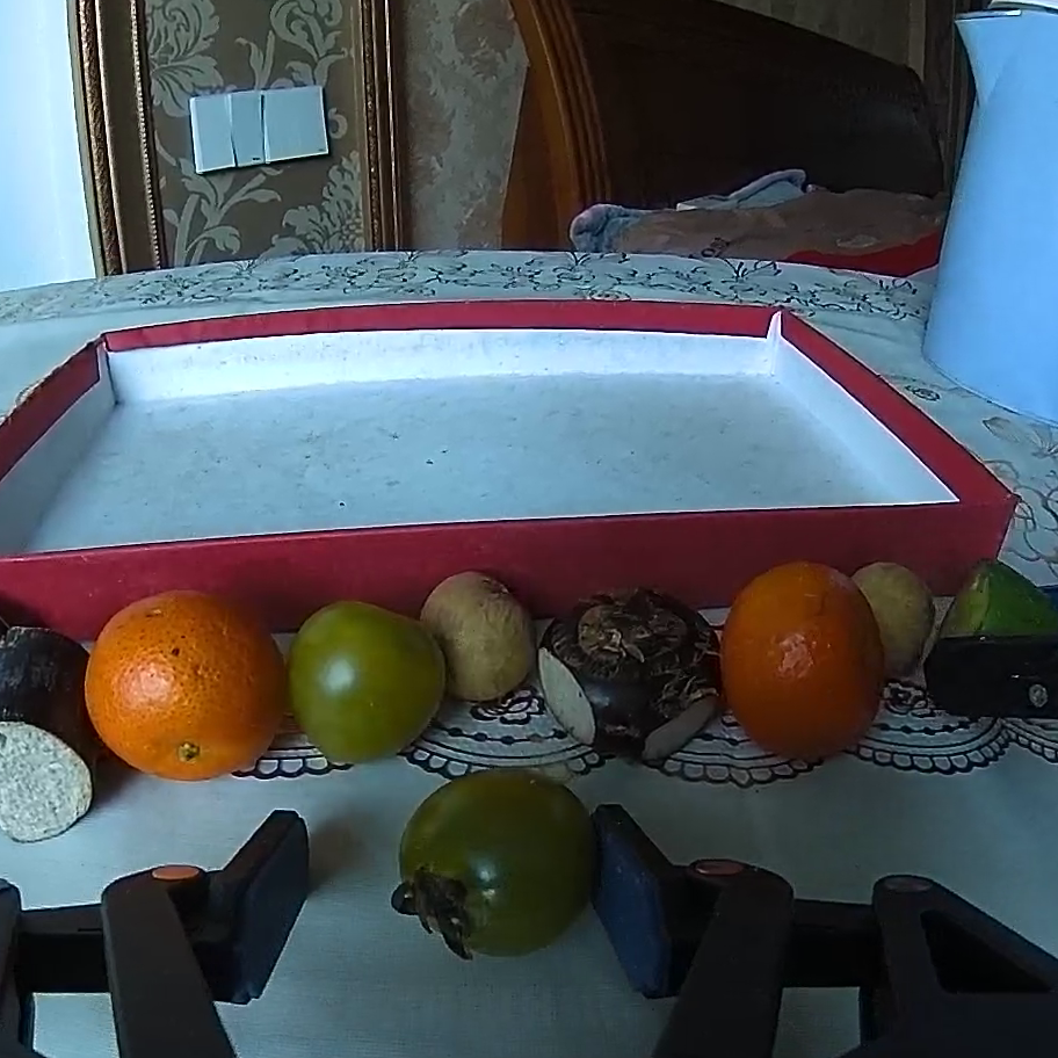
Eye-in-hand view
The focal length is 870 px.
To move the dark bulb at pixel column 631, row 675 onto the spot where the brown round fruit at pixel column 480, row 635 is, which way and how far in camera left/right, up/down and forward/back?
1.2 in to the left, 0.3 in up, 0.5 in forward.

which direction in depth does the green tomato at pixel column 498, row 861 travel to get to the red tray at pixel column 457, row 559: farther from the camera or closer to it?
Farther.

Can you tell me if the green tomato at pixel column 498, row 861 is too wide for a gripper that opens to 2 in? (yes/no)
No.

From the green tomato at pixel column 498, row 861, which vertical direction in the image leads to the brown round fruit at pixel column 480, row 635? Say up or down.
Up.

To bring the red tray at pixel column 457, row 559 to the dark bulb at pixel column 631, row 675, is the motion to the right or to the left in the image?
Right.

